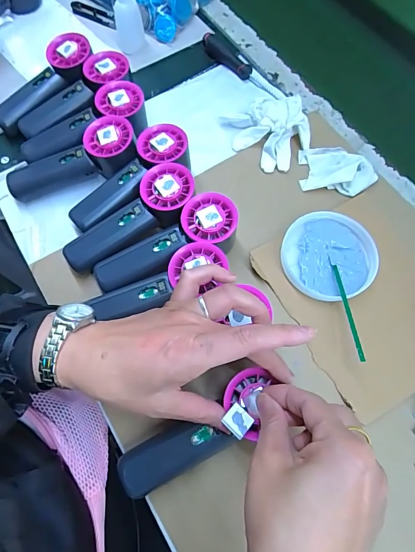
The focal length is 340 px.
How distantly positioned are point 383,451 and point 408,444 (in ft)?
0.081

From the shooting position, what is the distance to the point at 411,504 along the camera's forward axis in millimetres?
295

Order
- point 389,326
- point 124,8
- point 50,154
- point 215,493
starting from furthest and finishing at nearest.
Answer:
point 124,8 > point 50,154 > point 389,326 > point 215,493

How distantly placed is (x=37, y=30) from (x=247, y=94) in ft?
1.222

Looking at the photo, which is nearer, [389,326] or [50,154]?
[389,326]

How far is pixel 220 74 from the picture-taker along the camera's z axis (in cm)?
48.9

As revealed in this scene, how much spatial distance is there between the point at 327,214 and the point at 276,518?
30.4 centimetres

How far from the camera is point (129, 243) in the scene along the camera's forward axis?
355 millimetres

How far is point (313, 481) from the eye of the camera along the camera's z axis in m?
0.179

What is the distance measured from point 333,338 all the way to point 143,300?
200 millimetres

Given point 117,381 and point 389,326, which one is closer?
point 117,381

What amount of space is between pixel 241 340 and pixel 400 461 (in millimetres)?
213

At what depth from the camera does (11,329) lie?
0.815ft

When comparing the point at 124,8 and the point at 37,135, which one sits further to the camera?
the point at 124,8

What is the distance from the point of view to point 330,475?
0.179 metres

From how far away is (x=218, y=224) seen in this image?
1.110ft

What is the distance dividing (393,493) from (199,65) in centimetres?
57.1

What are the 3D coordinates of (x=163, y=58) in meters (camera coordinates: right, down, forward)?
(-0.065, -0.321, 0.497)

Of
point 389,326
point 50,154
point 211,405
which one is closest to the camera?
point 211,405

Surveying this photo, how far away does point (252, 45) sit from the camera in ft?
1.697

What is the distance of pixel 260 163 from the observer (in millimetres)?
427

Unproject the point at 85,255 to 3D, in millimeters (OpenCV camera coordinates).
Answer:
(-128, -21, 354)

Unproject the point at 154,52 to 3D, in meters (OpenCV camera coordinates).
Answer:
(-0.078, -0.332, 0.500)
